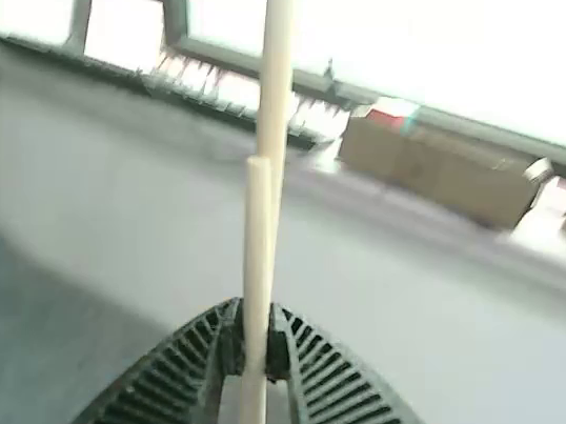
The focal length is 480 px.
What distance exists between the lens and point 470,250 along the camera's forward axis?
1.420 feet

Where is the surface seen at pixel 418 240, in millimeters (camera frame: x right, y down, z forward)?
(137, 29, 489)

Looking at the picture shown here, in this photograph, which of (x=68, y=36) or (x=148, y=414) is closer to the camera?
(x=148, y=414)

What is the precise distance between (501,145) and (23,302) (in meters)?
0.657

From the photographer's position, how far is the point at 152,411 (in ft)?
0.284

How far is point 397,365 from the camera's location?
0.526 metres

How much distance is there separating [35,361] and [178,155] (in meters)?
0.280

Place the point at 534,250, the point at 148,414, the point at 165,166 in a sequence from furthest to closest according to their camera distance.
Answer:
the point at 165,166 → the point at 534,250 → the point at 148,414

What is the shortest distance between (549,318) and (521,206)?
0.424ft

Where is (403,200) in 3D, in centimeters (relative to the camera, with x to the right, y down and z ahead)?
(10.9, -1.0, 43.9)

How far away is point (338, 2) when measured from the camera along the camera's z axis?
2.289 feet

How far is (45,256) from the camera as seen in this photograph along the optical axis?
2.267 feet

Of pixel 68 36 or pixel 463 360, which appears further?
pixel 68 36

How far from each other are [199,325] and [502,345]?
1.469 feet

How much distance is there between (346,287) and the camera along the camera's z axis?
0.532 m

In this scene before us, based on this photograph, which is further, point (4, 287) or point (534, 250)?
point (4, 287)

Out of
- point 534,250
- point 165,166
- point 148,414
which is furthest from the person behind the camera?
point 165,166

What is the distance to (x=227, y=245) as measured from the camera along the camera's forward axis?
0.563 metres

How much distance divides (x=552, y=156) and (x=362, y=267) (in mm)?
310

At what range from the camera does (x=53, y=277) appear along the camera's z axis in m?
0.674

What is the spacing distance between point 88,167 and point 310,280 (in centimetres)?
32.6

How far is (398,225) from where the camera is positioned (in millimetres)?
465

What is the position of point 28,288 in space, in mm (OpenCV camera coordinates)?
(-341, 103, 636)
